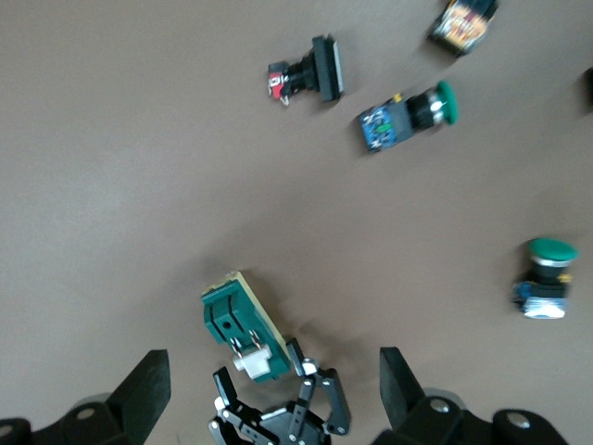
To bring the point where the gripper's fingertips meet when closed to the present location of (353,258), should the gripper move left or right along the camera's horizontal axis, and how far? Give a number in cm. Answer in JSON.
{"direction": "right", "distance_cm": 6.8}

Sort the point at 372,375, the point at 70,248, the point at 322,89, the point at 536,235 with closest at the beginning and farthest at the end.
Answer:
1. the point at 322,89
2. the point at 536,235
3. the point at 70,248
4. the point at 372,375

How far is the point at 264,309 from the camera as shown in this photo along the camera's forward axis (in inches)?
15.64

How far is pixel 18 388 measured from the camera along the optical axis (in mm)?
448

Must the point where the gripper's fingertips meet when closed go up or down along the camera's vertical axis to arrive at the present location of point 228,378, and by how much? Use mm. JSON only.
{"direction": "down", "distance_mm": 103}

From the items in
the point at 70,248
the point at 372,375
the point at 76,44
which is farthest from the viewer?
the point at 372,375

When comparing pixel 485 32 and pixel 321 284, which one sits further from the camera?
pixel 321 284

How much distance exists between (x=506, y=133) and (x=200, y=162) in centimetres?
28.7

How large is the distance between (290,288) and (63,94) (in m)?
0.29

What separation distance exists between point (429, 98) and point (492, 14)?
0.07 m

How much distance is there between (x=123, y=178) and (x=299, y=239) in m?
0.19

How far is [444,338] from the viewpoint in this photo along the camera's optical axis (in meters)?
0.40

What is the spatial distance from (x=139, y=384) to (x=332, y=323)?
0.982 ft

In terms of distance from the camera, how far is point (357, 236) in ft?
1.20

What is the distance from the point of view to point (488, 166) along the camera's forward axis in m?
0.34

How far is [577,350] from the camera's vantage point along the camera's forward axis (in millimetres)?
398

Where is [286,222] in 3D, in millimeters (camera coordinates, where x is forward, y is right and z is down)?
(363, -12, -2)

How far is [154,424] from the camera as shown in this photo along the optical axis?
0.13 meters

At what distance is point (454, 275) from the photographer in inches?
14.76

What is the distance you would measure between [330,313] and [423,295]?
0.10 metres

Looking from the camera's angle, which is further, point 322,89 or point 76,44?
point 76,44

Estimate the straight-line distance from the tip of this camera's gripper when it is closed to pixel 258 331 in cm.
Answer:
21.3

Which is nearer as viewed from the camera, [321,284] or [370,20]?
[370,20]

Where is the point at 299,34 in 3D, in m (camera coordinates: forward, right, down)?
(0.307, 0.001, -0.163)

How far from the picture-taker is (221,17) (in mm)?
305

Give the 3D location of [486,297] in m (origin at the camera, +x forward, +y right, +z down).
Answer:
(0.381, 0.201, 0.078)

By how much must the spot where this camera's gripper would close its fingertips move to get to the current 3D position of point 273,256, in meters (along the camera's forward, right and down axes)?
(0.212, -0.015, -0.026)
